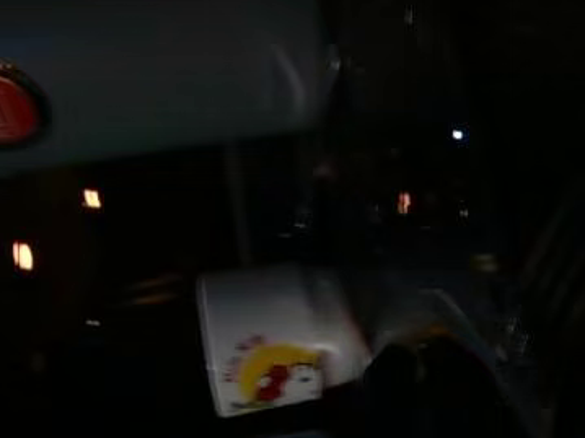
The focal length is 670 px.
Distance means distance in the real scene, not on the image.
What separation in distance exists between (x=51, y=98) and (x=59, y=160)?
0.039 m

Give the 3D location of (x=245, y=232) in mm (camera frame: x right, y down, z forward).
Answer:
(-35, 10, 510)

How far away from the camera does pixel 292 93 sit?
1.166 ft

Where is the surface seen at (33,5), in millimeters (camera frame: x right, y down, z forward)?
(-115, -95, 323)

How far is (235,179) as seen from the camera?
0.501 m

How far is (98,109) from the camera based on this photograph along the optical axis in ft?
1.124

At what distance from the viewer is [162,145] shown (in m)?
0.371

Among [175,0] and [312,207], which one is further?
[312,207]

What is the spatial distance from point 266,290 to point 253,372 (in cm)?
4.6

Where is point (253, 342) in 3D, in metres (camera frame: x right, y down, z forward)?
(-0.021, 0.068, 0.364)

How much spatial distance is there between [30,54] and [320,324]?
0.193 m

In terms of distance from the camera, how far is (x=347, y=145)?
0.329 meters

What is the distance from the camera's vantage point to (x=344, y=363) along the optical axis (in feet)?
1.228

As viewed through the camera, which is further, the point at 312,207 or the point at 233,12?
the point at 312,207

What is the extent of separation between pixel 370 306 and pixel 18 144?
0.190 meters

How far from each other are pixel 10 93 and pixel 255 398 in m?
0.197

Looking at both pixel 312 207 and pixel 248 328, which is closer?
pixel 248 328

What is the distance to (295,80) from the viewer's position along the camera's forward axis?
1.150 feet

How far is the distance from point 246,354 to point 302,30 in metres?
0.172

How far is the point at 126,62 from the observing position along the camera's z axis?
0.333m

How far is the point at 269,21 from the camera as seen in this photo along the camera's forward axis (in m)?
0.338
